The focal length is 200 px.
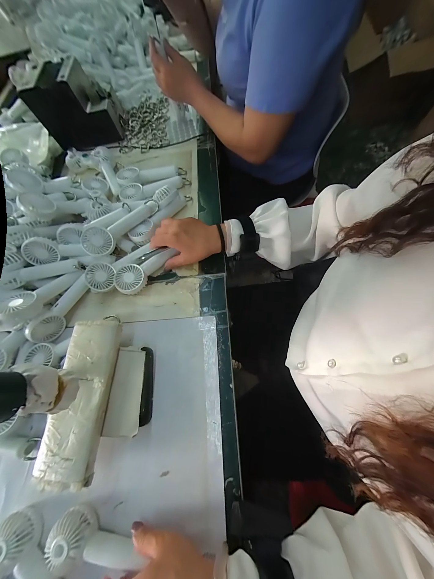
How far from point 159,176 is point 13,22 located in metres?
0.831

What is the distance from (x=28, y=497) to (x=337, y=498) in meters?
0.506

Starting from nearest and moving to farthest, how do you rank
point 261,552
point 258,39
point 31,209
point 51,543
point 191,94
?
point 261,552 < point 51,543 < point 258,39 < point 31,209 < point 191,94

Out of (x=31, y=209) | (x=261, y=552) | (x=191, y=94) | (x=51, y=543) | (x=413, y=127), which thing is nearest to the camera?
(x=261, y=552)

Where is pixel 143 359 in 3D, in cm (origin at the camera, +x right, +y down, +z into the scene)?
(-11.6, 11.1, 31.6)

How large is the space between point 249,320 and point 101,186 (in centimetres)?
50.3

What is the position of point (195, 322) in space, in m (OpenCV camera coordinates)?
(-0.039, 0.059, 0.362)

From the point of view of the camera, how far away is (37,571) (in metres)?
0.253

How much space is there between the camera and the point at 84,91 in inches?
20.48

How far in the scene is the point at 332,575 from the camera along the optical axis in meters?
0.193

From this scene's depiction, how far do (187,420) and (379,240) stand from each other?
0.335 meters

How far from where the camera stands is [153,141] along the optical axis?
1.831ft

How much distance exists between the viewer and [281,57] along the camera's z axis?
344mm

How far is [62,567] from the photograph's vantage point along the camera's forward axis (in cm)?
24.2

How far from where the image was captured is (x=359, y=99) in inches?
45.82

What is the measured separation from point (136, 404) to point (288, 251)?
0.350 meters

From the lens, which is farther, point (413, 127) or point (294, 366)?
point (413, 127)

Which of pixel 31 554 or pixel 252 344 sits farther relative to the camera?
pixel 252 344

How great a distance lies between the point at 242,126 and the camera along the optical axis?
44.2cm

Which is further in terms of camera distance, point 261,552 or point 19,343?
point 19,343

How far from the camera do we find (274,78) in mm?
370

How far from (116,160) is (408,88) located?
1676mm

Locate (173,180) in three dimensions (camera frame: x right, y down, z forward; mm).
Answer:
(-103, -259, 475)
